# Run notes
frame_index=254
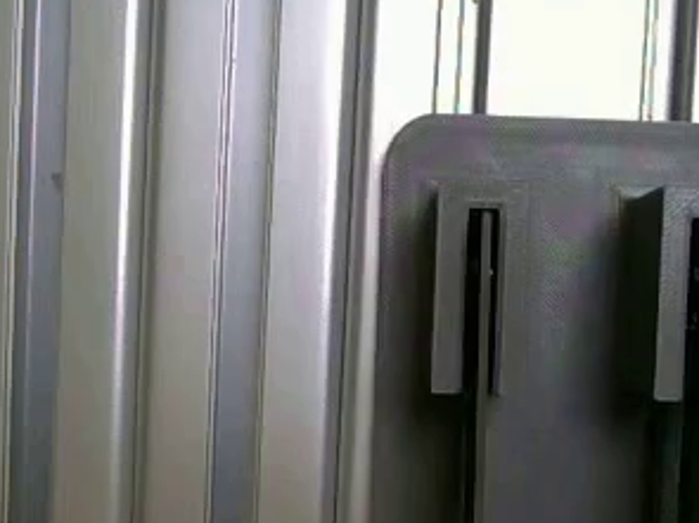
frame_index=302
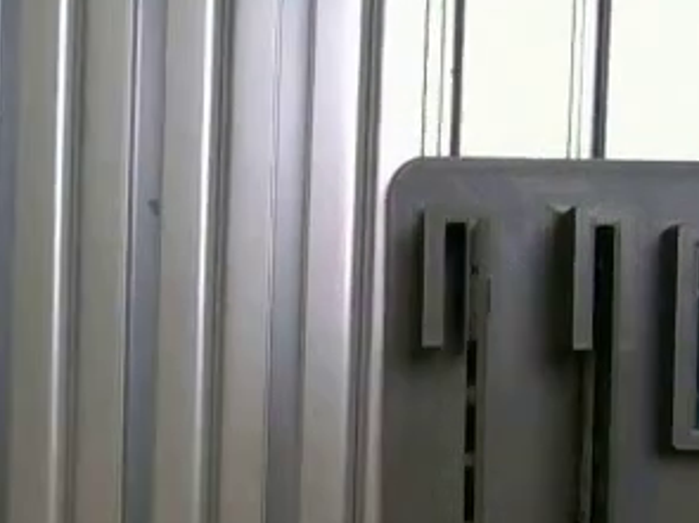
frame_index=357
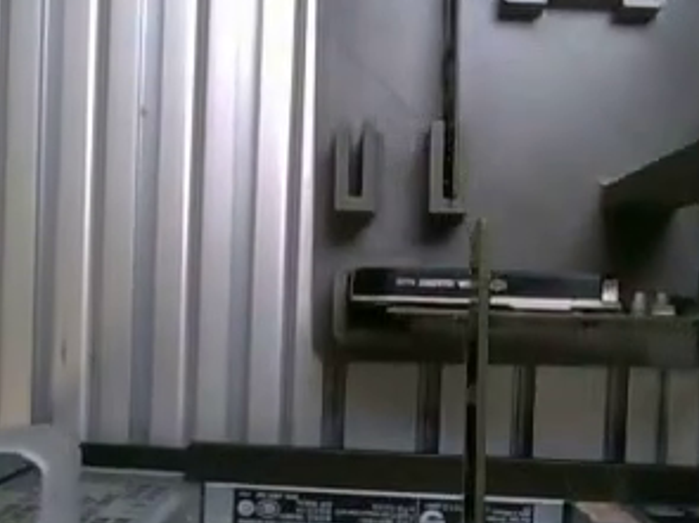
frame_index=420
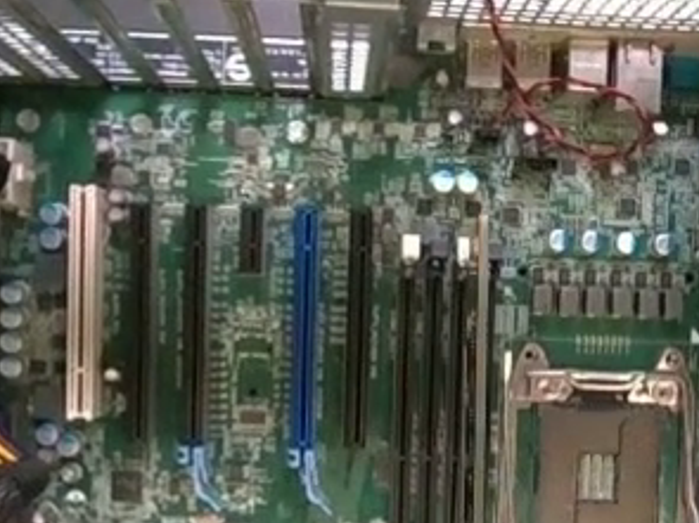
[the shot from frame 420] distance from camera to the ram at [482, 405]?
About 14.1 inches

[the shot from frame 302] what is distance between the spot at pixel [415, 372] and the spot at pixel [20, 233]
About 4.5 inches

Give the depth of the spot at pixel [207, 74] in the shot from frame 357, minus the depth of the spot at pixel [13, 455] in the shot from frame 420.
3.0 inches

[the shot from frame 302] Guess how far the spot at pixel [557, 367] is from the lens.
About 9.6 inches

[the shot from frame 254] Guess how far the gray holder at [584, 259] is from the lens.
About 6.8 inches

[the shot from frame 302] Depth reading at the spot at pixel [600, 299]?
About 8.9 inches

